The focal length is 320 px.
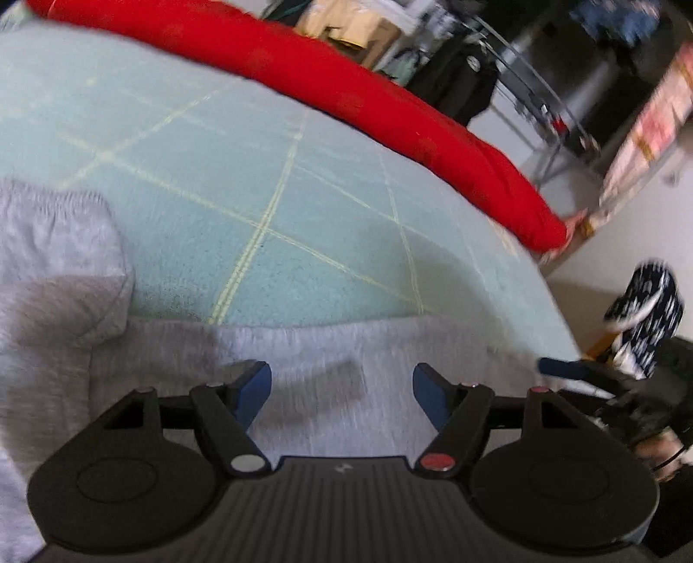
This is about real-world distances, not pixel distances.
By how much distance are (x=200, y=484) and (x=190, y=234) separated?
190mm

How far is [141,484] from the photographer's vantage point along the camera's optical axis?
0.047 meters

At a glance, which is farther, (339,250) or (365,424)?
(339,250)

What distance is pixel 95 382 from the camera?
0.342 feet

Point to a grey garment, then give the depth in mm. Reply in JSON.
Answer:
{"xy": [325, 346], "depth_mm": 190}

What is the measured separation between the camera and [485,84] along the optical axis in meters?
1.547

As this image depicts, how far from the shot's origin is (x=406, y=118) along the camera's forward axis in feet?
1.975

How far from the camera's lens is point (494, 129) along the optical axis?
2.171 m

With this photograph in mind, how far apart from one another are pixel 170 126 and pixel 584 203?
2343 millimetres

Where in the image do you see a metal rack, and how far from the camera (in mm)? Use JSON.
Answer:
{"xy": [538, 112], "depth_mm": 1928}

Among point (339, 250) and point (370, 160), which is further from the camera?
point (370, 160)

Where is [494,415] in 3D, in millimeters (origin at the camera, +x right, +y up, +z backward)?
(48, -39, -88)

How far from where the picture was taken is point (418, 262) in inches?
14.25

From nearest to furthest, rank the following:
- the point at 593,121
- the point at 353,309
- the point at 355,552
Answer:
the point at 355,552
the point at 353,309
the point at 593,121

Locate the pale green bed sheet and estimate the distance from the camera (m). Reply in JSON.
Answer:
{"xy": [259, 173], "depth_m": 0.301}

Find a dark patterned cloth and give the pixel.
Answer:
(645,315)

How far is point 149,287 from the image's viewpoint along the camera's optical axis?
6.40 inches

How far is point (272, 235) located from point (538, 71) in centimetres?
281.4

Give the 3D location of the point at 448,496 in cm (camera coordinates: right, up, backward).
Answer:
(2.0, -3.9, -5.1)

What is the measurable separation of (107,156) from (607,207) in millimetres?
2227

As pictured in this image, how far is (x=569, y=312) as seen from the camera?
1498 mm
